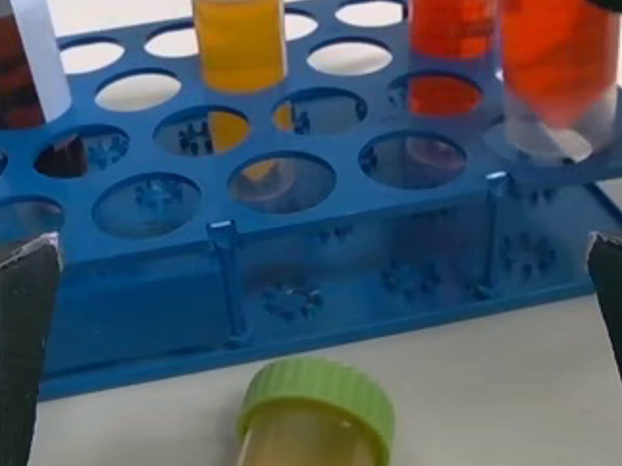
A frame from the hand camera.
How far back from the lens is the point at x=24, y=341? (in mm) Format: JSON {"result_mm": 86}
How far does the point at x=133, y=103 sit from the point at x=380, y=197? (in mm) Format: JSON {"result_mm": 108}
Is the point at x=6, y=131 at less than 330 mm from the camera? Format: JSON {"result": true}
How far off is the point at x=605, y=112 from whoever took this picture? (in mm) Format: JSON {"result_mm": 194}
Compute the depth of the point at x=133, y=103 in camera coordinates. (in mm) Format: JSON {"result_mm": 256}
